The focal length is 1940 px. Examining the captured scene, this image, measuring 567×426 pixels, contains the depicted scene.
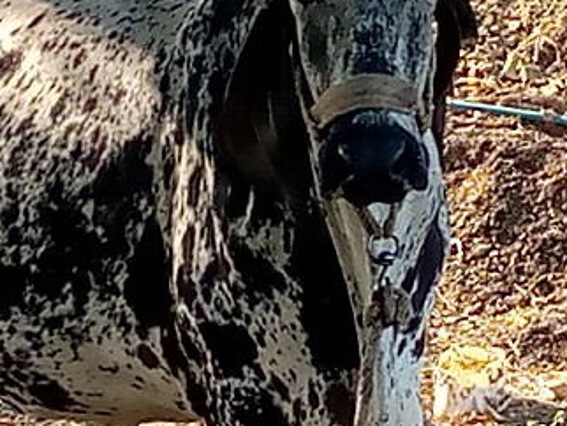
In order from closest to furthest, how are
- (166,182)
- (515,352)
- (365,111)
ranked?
(365,111), (166,182), (515,352)

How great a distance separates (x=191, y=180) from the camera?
3.78 meters

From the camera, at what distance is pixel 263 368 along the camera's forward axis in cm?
366

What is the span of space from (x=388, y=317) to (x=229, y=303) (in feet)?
1.17

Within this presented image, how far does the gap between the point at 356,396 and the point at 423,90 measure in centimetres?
60

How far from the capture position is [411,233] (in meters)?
3.48

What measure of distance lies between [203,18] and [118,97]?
0.28 m

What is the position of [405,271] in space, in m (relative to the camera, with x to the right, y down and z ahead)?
(0.22, 0.11, 3.49)

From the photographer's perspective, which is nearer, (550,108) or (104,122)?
(104,122)

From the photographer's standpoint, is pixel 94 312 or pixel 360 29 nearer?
pixel 360 29

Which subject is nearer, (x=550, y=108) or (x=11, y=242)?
(x=11, y=242)

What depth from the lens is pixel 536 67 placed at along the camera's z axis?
840 cm

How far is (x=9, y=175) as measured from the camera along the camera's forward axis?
4.16m

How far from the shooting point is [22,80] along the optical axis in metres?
4.28

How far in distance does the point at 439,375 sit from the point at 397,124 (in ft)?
13.0

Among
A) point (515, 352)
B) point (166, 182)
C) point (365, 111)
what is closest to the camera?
point (365, 111)

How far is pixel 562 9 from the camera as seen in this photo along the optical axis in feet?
28.0

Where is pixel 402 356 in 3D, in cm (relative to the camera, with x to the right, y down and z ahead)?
(21, 26, 351)

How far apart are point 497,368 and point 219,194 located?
3.55m

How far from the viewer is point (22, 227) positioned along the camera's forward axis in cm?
410

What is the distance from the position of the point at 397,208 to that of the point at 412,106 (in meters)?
0.25

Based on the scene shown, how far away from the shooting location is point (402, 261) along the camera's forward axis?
3457 mm

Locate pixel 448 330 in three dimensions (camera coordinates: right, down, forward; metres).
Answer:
(0.64, 0.45, 7.55)
